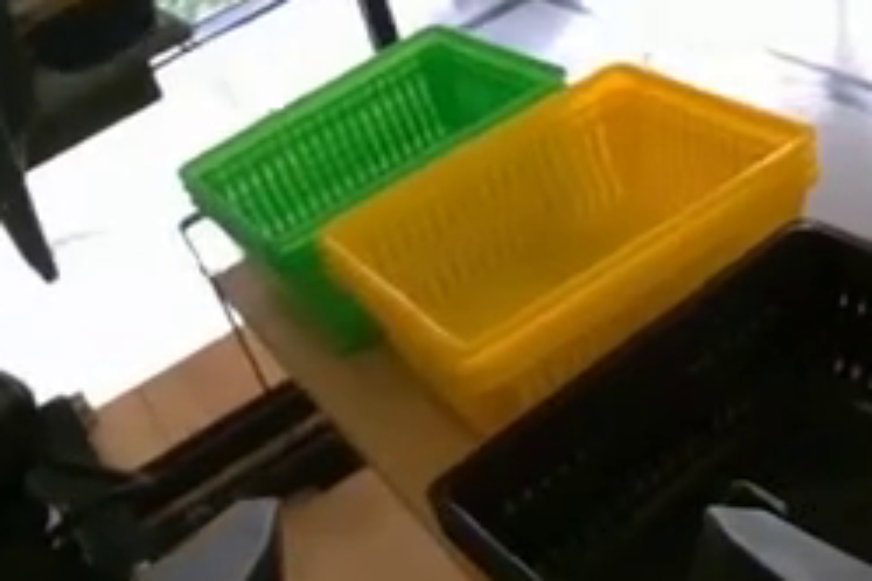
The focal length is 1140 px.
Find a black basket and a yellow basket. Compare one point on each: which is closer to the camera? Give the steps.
Black basket: at (852, 393), depth ~ 37.1 cm
Yellow basket: at (565, 225), depth ~ 49.9 cm
Compare the depths: 37.1 < 49.9
Closer: black basket
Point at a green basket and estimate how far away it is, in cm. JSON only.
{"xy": [443, 85], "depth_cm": 58.1}
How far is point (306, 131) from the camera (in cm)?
56.1
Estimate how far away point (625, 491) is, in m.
0.362
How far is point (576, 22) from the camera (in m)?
3.327
